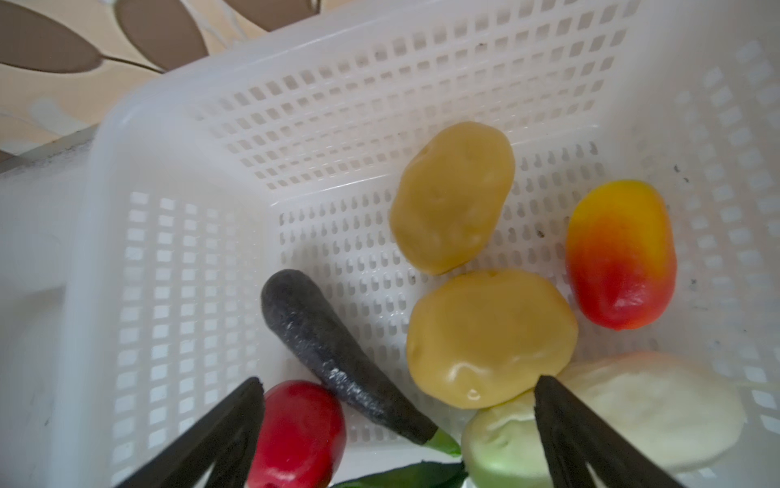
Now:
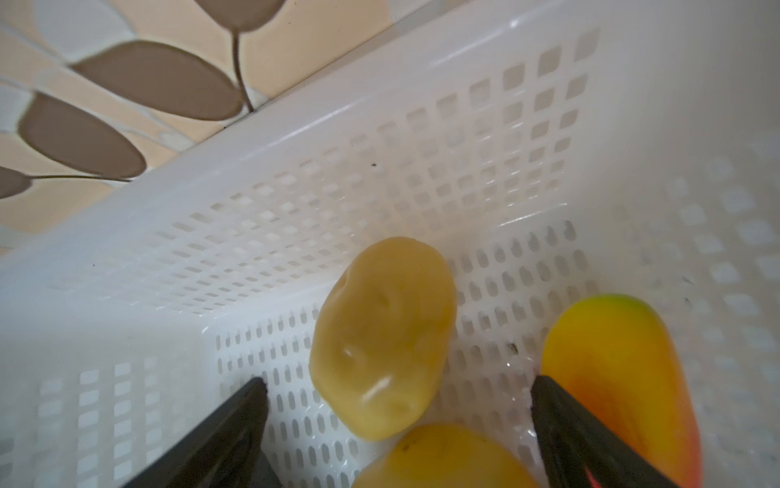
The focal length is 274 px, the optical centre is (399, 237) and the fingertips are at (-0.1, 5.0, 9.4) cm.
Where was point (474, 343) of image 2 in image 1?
[511, 226]
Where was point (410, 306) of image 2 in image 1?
[480, 171]
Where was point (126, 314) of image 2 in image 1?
[223, 166]
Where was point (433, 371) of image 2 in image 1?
[492, 222]
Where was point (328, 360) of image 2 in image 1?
[411, 206]
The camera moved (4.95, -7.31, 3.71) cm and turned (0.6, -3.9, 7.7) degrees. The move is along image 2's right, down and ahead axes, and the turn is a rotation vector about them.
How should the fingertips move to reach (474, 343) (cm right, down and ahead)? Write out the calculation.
Same point in image 1: (511, 226)
Lens distortion: small
With the camera's turn undone = (511, 226) rotated by (-0.6, 3.9, -7.7) degrees = (531, 212)
Shift in y = 212 - 343 = -131 px
Pixels from centre = 212 - 237 = -25 px
Depth = (focal length * move down - pixels from centre * move ahead) / shift = (274 * (-7.31) - (-25) * 3.71) / (-131) = (-2002.94 - (-92.75)) / (-131) = -1910.19 / (-131) = 14.6 cm
Right of the camera: about 4.0 cm
Down from the camera: about 5.3 cm
From the fingertips = (right, down, depth) - fingertips = (4.0, 5.3, 14.6) - (-0.1, 5.0, 9.4) = (4.1, 0.3, 5.2) cm
Would closing now pinch that exact spot? no
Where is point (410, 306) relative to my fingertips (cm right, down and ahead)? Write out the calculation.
Same point in image 1: (480, 171)
Lens distortion: small
With the camera's turn undone = (480, 171) rotated by (-0.6, 3.9, -7.7) degrees = (491, 161)
Shift in y = 161 - 306 = -145 px
Pixels from centre = 161 - 237 = -76 px
Depth = (focal length * move down - pixels from centre * move ahead) / shift = (274 * (-7.31) - (-76) * 3.71) / (-145) = (-2002.94 - (-281.96)) / (-145) = -1720.98 / (-145) = 11.9 cm
Right of the camera: about 0.4 cm
Down from the camera: about 2.8 cm
From the fingertips = (right, down, depth) - fingertips = (0.4, 2.8, 11.9) - (-0.1, 5.0, 9.4) = (0.5, -2.2, 2.5) cm
Would closing now pinch that exact spot? no
